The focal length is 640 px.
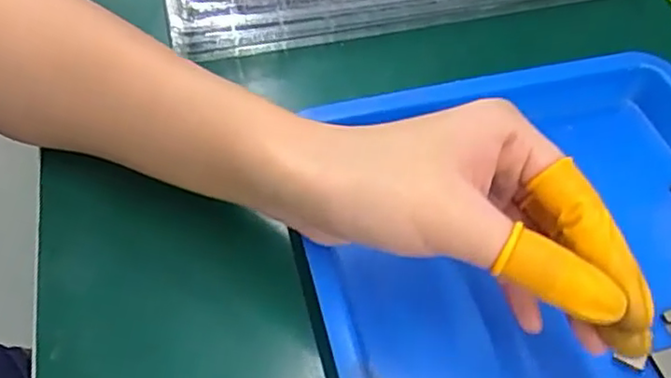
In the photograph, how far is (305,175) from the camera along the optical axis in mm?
226

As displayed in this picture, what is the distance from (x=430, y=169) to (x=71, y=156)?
0.635 feet

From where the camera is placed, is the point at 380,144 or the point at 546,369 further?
the point at 546,369

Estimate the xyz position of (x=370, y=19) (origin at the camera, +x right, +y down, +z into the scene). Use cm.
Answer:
(2.1, -10.2, 37.8)

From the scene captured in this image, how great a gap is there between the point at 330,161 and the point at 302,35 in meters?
0.17

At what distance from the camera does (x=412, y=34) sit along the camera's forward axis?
1.282 ft

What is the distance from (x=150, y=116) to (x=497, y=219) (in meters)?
0.14

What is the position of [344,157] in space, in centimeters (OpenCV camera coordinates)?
(0.3, -1.2, 22.6)

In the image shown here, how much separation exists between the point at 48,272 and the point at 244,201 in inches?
4.10

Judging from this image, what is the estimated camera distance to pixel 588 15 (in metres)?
0.41

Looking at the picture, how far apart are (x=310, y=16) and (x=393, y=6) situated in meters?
0.05

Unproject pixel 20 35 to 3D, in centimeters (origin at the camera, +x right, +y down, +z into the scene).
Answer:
(-14.9, -7.2, 29.2)

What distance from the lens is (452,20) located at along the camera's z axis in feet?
1.27

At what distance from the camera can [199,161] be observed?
0.25 metres

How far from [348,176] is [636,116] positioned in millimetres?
212

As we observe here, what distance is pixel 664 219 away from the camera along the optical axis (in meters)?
0.32

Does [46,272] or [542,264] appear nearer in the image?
[542,264]

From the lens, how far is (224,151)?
0.24 meters

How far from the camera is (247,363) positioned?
0.28 m

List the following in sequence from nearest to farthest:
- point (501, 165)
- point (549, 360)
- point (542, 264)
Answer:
point (542, 264) < point (501, 165) < point (549, 360)

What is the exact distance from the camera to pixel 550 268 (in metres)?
0.21

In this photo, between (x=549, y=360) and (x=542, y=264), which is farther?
(x=549, y=360)

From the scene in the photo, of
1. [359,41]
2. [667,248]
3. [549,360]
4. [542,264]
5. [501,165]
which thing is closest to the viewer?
[542,264]
